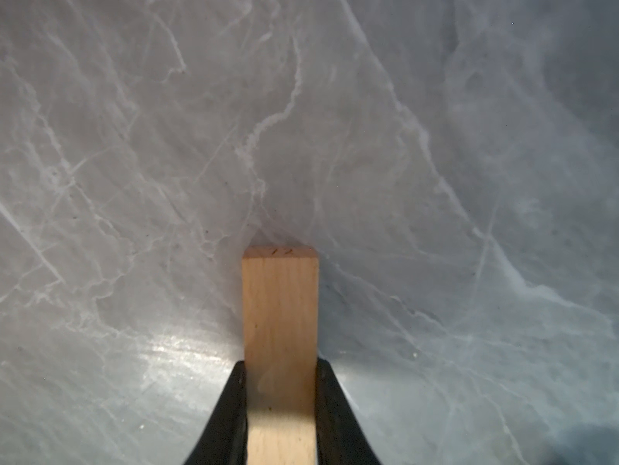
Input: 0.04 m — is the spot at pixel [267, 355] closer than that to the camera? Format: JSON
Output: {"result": false}
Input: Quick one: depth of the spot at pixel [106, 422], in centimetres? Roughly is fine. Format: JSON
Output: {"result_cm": 10}
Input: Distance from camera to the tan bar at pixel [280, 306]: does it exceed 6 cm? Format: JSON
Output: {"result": true}
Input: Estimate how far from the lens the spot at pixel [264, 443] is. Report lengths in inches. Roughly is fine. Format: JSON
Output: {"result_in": 3}
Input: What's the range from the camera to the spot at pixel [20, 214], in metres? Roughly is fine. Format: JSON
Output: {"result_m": 0.08}
